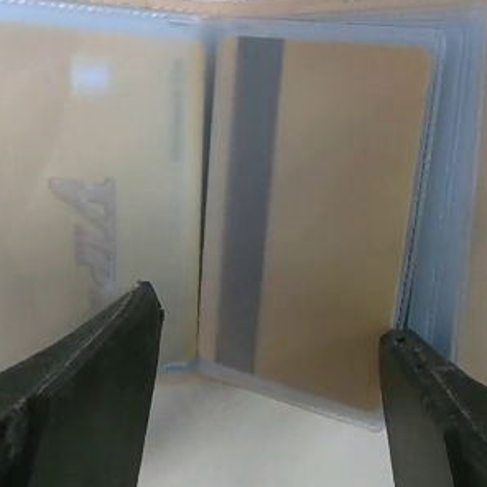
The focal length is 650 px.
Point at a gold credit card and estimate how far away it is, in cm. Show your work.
Location: (315, 119)
Edge pixels: (281, 384), (328, 43)
Size in the image = sqrt((328 - 281)^2 + (384 - 43)^2) = 344 px
Actual size ≈ 8.4 cm
Distance = focal length * actual size / size in the image = 650 * 8.4 / 344 = 15.9 cm
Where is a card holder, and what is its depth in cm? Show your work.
Location: (66, 119)
Edge pixels: (215, 377), (216, 3)
Size in the image = sqrt((216 - 215)^2 + (377 - 3)^2) = 374 px
Actual size ≈ 9.9 cm
Distance = focal length * actual size / size in the image = 650 * 9.9 / 374 = 17.2 cm
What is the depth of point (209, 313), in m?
0.172
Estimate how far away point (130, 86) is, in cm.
16.1
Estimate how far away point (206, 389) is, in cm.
18.7
